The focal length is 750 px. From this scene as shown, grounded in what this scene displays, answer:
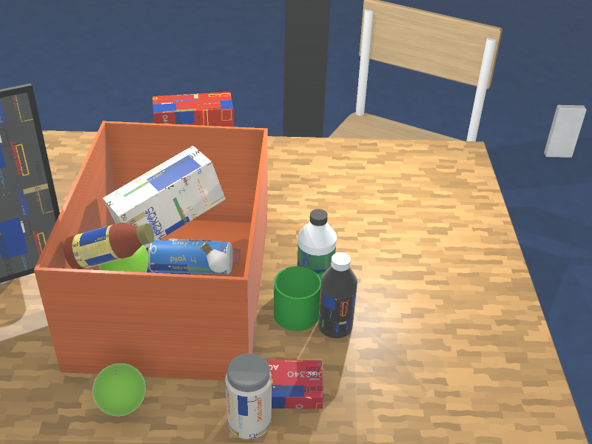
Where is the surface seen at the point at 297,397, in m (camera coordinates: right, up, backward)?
(0.002, -0.263, -1.133)

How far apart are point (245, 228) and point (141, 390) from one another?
456 mm

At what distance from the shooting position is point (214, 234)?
146.2 cm

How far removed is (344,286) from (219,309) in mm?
218

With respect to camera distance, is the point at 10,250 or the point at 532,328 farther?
the point at 532,328

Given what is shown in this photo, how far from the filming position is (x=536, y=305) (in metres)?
1.34

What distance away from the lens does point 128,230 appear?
1.11m

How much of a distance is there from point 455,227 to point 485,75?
0.85m

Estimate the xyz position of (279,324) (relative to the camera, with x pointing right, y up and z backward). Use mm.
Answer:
(-28, -175, -1283)

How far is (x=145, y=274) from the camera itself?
3.454 feet

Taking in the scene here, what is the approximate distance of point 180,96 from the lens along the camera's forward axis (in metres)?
1.44

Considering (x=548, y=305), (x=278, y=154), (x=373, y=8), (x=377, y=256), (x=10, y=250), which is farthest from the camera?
(x=548, y=305)

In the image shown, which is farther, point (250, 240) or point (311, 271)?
point (311, 271)

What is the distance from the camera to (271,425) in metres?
1.12

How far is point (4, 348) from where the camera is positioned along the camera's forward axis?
1228 mm

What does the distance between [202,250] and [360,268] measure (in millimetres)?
331

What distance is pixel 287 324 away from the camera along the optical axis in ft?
4.16

